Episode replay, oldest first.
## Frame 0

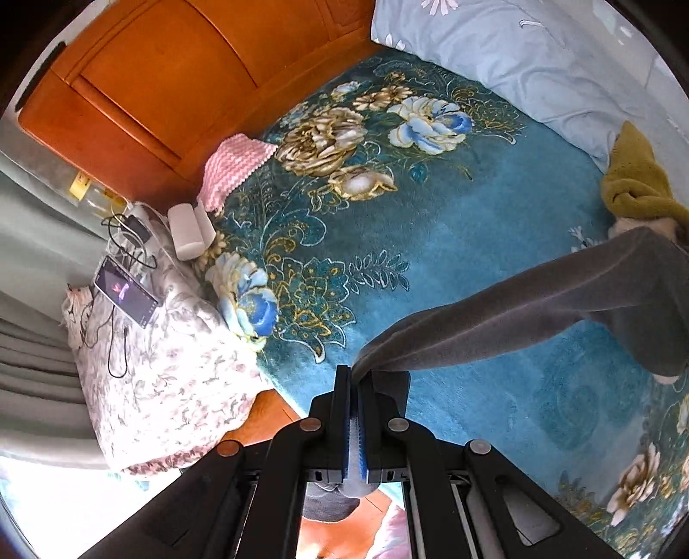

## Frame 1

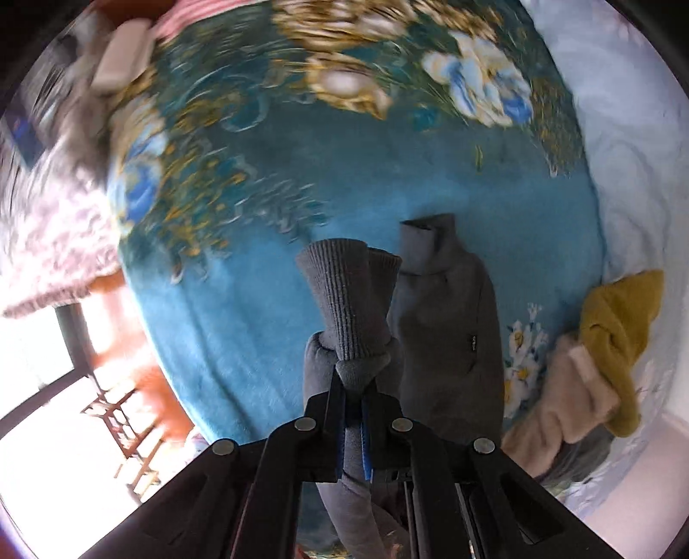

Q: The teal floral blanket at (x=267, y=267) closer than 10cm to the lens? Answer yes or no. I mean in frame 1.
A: No.
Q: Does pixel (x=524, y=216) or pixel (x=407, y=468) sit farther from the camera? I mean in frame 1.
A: Pixel (x=524, y=216).
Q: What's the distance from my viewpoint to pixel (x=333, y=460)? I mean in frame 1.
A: 6.8cm.
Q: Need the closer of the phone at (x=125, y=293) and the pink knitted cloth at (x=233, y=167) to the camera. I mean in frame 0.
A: The phone.
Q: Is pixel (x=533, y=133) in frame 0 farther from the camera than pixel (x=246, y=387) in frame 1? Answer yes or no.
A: Yes.
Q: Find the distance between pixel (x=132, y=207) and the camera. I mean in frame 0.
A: 41.7cm.
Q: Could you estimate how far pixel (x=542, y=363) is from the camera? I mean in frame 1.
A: 34.1cm.
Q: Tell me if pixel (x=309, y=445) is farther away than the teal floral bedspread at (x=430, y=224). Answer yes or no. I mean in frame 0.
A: No.
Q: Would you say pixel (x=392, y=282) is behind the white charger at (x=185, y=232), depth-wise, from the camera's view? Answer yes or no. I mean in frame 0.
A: No.
